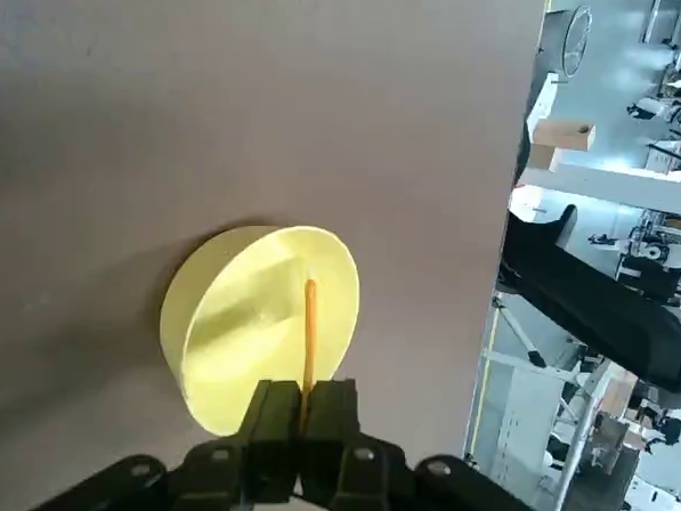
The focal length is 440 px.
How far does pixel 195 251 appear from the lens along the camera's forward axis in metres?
0.226

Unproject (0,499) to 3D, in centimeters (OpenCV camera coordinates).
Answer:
(-15.2, 10.9, 19.2)

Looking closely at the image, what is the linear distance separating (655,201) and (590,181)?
256 millimetres

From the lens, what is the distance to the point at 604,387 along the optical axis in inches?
83.18

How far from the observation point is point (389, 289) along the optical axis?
0.384m

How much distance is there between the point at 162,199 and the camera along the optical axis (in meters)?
0.210

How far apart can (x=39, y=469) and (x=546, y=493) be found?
3.127 m

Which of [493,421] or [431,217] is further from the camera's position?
[493,421]

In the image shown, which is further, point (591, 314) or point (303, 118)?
point (591, 314)

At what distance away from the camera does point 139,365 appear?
22.5 centimetres

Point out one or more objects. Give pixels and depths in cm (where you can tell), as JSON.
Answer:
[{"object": "orange stick", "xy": [307, 335]}, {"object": "shallow round yellow bowl", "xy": [235, 331], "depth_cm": 26.4}]

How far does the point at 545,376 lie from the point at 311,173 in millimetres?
2334

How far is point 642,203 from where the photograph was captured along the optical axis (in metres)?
1.840

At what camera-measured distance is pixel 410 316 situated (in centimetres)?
42.7

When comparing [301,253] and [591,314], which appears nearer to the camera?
[301,253]

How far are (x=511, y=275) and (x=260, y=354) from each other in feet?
2.691

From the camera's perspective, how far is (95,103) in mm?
178

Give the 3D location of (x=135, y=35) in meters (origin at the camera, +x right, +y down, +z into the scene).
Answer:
(-0.085, -0.091, 0.181)
